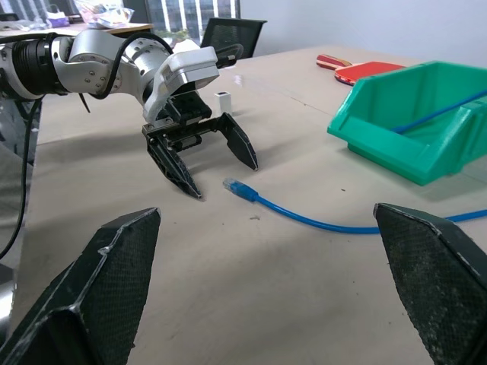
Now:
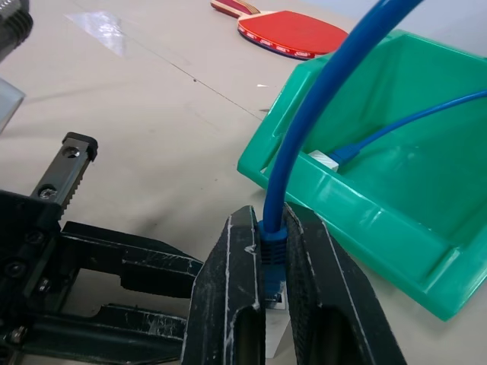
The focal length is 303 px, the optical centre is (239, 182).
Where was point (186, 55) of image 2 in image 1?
[299, 93]
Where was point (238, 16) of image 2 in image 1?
[335, 68]
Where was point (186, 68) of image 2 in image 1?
[299, 98]
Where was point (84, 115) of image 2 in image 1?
[245, 120]
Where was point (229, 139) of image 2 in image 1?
[324, 129]
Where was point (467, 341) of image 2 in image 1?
[446, 198]
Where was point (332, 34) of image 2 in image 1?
hidden
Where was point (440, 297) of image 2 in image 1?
[421, 167]
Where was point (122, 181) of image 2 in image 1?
[267, 143]
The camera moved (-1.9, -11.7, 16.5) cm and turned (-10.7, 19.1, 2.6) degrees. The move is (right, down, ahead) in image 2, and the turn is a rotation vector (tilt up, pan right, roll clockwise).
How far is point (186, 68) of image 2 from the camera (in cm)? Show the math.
Match in image 1: (299, 98)
Lens distortion: small
Without the rotation = (299, 98) rotated by (10.7, -19.1, -2.6) degrees = (192, 33)
Disparity in y = 33 − 68 = -35 px
Pixels from centre = 33 − 182 = -149 px
Depth = (focal length × move down − pixels from centre × move ahead) ÷ disparity = (303 × (-11.7) − (-149) × 16.5) ÷ (-35) = (-3545.1 − (-2458.5)) ÷ (-35) = -1086.6 ÷ (-35) = 31.0 cm
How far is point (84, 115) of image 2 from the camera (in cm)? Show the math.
Match in image 1: (245, 120)
Lens distortion: small
Without the rotation = (245, 120) rotated by (10.7, -19.1, -2.6) degrees = (133, 54)
Disparity in y = 54 − 115 = -61 px
Pixels from centre = 54 − 182 = -128 px
Depth = (focal length × move down − pixels from centre × move ahead) ÷ disparity = (303 × (-11.7) − (-128) × 16.5) ÷ (-61) = (-3545.1 − (-2112)) ÷ (-61) = -1433.1 ÷ (-61) = 23.5 cm
